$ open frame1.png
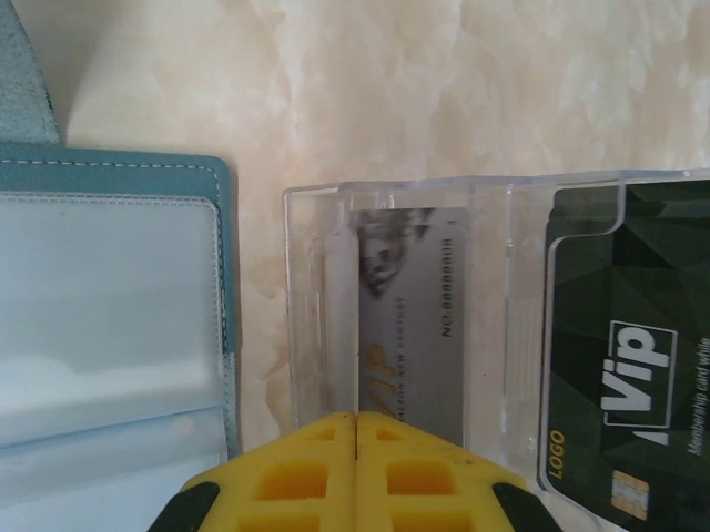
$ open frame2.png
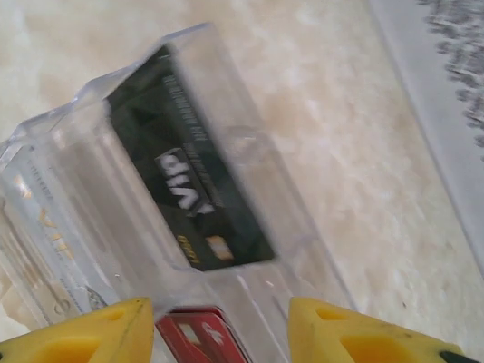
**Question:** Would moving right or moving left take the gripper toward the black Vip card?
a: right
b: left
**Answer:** b

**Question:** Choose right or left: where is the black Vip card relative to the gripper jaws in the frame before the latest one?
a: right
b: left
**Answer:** a

